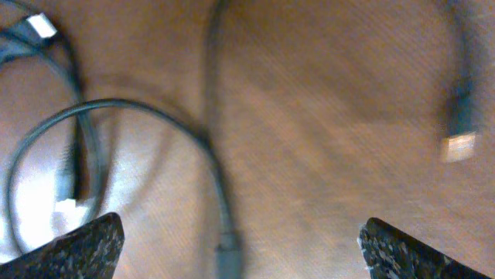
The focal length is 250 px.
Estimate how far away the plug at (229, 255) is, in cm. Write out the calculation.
Real span: about 1.6 cm
Endpoints: (216, 255), (241, 255)
Span in the image = 241 - 216 = 25 px
Depth = focal length * real span / span in the image = 250 * 1.6 / 25 = 16.0 cm
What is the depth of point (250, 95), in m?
0.16
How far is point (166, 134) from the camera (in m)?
0.17
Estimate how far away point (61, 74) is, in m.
0.19
